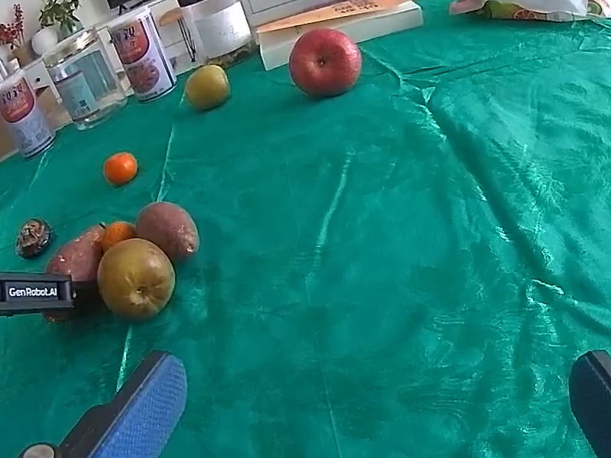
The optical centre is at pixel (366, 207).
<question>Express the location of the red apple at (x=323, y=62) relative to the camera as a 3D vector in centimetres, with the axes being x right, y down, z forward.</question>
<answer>-4.8, -14.6, 41.4</answer>
